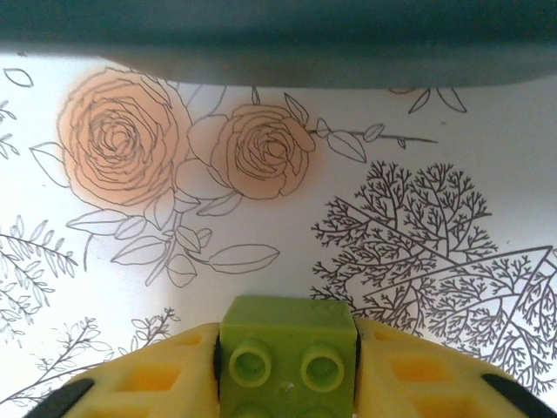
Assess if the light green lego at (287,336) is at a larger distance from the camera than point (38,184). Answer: No.
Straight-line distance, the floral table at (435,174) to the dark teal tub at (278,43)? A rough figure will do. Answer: 5 centimeters.
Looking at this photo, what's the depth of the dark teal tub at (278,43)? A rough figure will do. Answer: 9 centimeters.
